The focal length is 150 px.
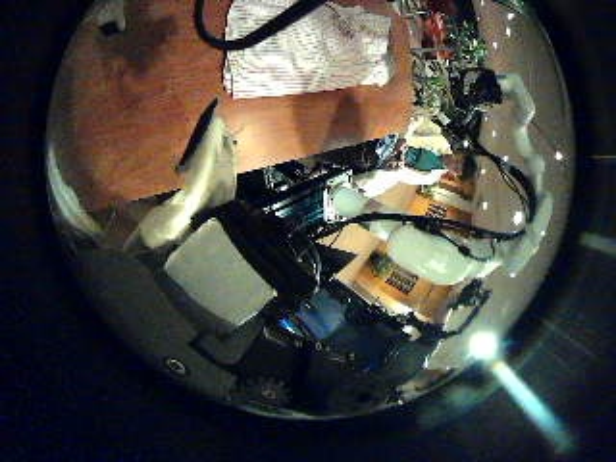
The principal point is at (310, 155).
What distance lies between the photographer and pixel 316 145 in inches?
12.44

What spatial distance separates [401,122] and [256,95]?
65.9 centimetres

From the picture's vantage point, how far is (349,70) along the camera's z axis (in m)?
0.30

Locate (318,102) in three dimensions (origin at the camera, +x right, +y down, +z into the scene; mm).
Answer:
(17, -110, 291)

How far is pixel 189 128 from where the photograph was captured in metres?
0.16

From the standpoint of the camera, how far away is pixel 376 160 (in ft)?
2.77

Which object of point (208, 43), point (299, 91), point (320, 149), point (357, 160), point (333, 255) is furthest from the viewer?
point (357, 160)

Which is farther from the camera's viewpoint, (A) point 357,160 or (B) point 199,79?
(A) point 357,160

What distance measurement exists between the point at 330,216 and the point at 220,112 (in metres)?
0.46

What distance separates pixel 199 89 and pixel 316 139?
9.20 inches

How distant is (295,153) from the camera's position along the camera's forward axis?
0.28 metres

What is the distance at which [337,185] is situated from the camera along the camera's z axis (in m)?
0.48

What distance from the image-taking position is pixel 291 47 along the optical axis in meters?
0.21

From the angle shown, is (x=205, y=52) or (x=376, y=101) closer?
(x=205, y=52)

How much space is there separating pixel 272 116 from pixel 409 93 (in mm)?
735

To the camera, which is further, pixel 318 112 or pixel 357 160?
pixel 357 160

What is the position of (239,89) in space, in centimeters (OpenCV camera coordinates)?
(-10.1, -9.5, 18.4)

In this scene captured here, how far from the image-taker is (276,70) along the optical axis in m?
0.21

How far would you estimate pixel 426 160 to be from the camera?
0.97 meters

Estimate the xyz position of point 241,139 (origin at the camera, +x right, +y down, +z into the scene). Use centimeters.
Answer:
(-10.8, -2.6, 21.5)

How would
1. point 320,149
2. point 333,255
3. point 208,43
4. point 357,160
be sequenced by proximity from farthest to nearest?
point 357,160
point 333,255
point 320,149
point 208,43

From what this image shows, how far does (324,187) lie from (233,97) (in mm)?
353

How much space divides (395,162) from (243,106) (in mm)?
910
